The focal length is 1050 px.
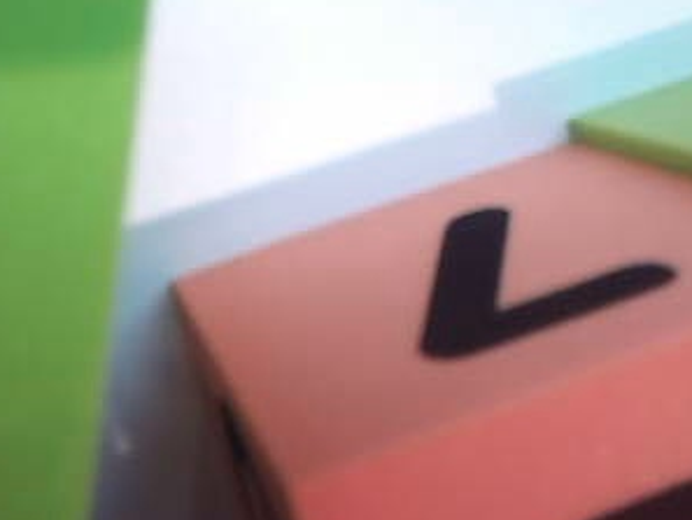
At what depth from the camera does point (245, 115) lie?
4.50 inches

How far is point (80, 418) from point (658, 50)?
9.0cm

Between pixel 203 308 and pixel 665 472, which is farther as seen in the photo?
pixel 203 308

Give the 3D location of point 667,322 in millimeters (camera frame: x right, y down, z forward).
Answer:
(23, 5, 78)

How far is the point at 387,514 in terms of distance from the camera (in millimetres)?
73

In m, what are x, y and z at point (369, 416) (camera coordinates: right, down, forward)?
(0.002, 0.011, 0.076)

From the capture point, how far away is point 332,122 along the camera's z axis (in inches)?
4.62

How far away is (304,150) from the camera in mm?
117

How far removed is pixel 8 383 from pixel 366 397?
27 millimetres

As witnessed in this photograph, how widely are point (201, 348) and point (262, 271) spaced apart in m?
0.01

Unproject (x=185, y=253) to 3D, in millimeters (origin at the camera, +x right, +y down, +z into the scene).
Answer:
(-18, -1, 116)

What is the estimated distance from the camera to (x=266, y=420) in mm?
80

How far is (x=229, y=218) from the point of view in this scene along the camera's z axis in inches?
4.59

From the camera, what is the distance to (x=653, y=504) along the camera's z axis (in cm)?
8.0

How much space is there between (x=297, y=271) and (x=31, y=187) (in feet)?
0.16

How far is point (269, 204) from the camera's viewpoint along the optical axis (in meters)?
0.12

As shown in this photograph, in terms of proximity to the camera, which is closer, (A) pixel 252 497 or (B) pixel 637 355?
(B) pixel 637 355

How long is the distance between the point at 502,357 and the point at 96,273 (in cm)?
3.2

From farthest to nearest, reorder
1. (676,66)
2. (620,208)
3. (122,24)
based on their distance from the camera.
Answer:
(676,66) → (620,208) → (122,24)

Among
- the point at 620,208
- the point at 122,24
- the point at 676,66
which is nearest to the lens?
the point at 122,24

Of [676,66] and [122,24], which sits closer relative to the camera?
[122,24]

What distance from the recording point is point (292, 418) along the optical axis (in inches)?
3.09
